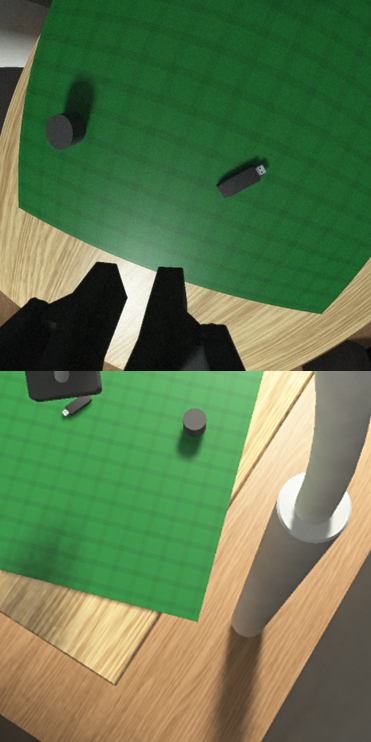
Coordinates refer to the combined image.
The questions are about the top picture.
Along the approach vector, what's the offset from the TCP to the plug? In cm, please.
11.3
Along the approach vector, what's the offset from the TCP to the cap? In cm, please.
9.9
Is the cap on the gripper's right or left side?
left
